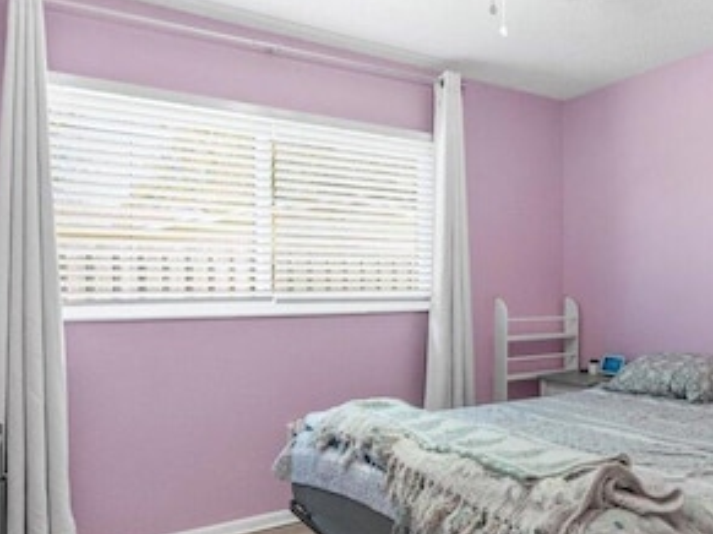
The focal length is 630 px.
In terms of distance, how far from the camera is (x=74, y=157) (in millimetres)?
3205

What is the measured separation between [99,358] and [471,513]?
7.14 ft

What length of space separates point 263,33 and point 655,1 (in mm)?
1996

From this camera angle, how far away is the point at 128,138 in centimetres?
329

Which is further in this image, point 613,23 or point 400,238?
point 400,238

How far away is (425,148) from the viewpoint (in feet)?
12.8

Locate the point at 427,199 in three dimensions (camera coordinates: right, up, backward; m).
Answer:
(0.47, 0.42, -3.94)

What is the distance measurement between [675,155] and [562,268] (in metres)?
1.19

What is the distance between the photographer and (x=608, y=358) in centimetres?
377

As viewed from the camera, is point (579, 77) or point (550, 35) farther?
point (579, 77)

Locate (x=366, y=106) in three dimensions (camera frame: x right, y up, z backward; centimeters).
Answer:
(10, 93, -377)

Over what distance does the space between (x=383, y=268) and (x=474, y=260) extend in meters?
0.62

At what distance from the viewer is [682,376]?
2.94 m

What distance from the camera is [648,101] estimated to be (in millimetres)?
3651

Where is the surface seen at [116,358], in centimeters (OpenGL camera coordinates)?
(-104, -43, -322)

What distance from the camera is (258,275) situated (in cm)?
352

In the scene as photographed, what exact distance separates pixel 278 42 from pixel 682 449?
2.82 metres

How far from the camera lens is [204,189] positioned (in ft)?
11.2

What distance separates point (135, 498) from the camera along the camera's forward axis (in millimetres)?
3218

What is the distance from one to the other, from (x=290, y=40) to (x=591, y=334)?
8.61 feet
